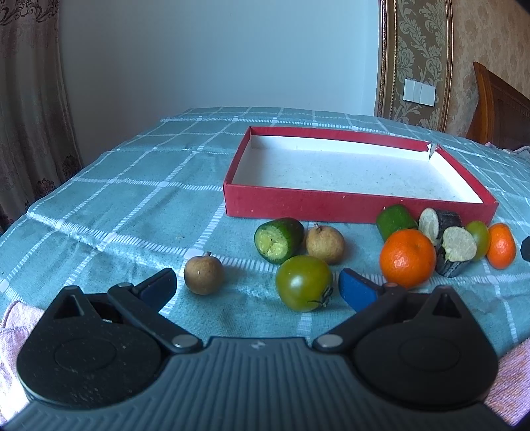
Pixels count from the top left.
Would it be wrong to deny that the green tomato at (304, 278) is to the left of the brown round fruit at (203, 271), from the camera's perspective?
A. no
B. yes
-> A
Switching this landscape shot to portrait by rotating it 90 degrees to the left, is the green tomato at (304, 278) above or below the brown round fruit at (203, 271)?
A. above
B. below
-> A
